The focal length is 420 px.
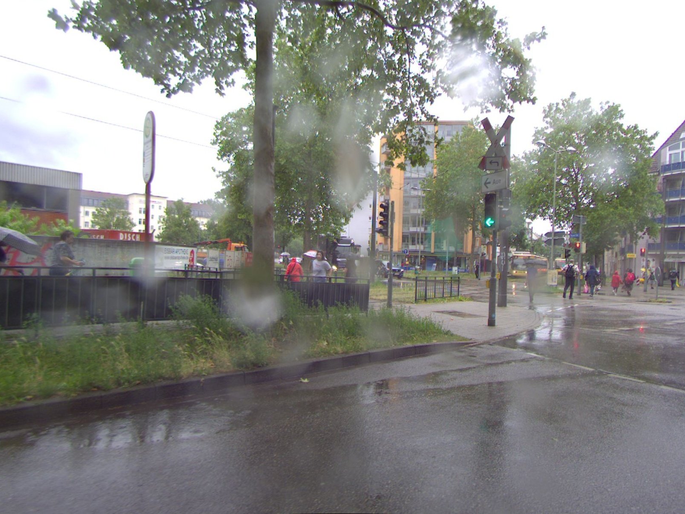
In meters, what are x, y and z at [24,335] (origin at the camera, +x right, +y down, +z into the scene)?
(-3.92, 0.92, 5.20)

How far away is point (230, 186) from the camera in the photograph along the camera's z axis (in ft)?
91.5

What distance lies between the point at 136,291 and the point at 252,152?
2.95 metres

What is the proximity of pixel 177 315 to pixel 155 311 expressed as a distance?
1501 mm

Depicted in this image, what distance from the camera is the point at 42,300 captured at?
613 centimetres

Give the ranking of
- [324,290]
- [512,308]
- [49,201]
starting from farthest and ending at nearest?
[49,201], [512,308], [324,290]

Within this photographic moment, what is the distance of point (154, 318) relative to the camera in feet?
24.6

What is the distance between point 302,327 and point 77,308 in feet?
11.3

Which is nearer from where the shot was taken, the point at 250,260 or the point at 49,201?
the point at 250,260

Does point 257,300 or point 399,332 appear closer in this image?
point 257,300

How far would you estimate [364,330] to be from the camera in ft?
23.6

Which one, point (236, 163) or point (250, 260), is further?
point (236, 163)

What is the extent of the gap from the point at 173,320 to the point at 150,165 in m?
2.65

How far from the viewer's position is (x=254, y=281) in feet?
22.1

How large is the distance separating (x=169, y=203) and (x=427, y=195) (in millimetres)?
36631

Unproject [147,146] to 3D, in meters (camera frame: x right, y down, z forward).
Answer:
(-3.22, -1.76, 7.00)

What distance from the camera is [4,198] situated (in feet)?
62.2

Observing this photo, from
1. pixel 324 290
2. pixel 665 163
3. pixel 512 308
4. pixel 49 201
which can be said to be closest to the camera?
pixel 324 290

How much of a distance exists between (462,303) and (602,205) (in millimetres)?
25422

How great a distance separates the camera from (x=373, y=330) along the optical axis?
302 inches

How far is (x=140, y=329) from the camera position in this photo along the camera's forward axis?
249 inches

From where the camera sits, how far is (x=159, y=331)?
22.1ft

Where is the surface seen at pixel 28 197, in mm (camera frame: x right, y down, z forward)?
(-16804, -3046, 22690)
